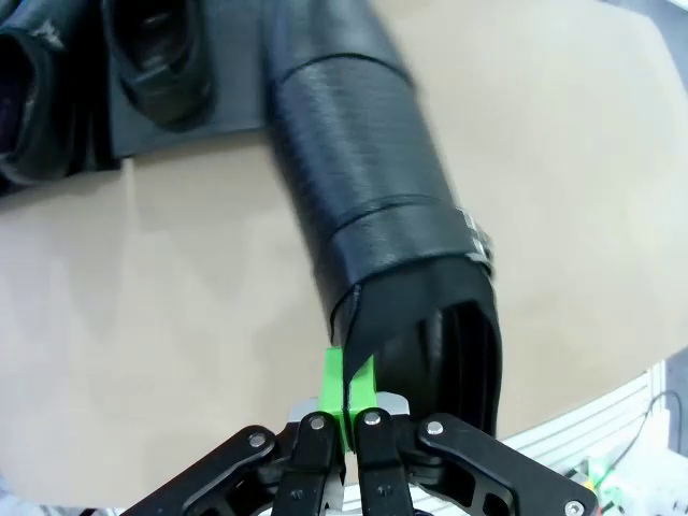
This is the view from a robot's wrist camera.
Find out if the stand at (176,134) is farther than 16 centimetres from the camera yes
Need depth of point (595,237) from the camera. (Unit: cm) 42.1
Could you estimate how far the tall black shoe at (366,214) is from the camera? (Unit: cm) 12.7
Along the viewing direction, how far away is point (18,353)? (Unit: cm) 33.3
